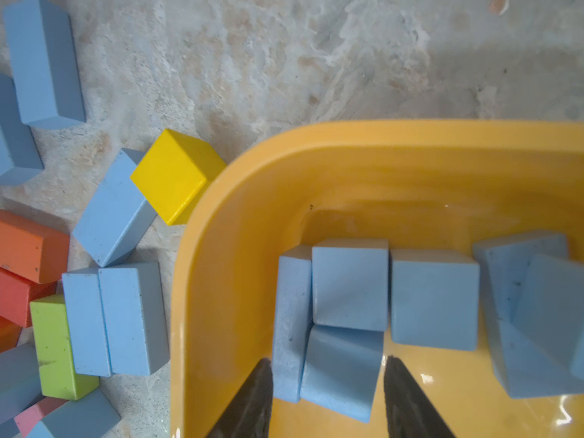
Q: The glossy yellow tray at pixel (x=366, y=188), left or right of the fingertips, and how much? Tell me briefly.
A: Roughly 16 millimeters to the right.
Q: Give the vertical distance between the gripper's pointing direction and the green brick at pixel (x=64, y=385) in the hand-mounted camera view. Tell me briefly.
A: Just 74 millimeters down.
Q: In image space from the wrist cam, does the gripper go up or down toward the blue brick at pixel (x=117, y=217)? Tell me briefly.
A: Up in the wrist-cam view.
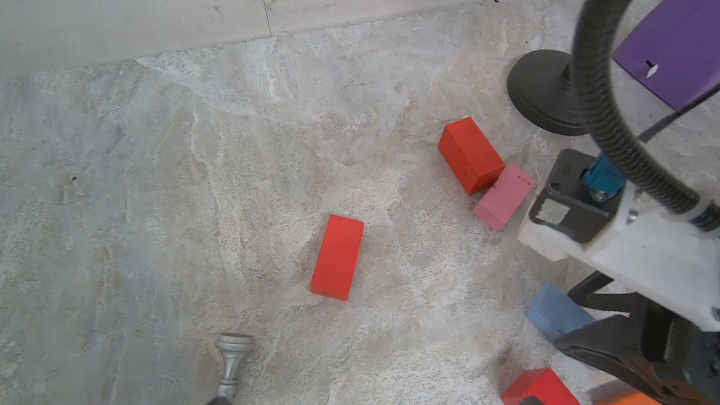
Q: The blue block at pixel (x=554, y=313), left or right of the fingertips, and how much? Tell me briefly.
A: Roughly 130 millimeters to the right.
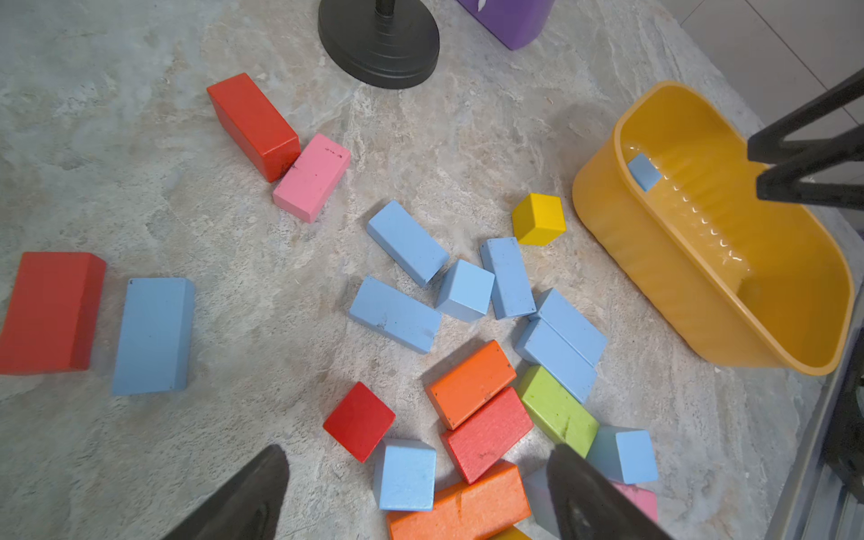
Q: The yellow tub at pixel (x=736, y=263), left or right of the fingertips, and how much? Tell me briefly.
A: Roughly 330 millimeters to the right.
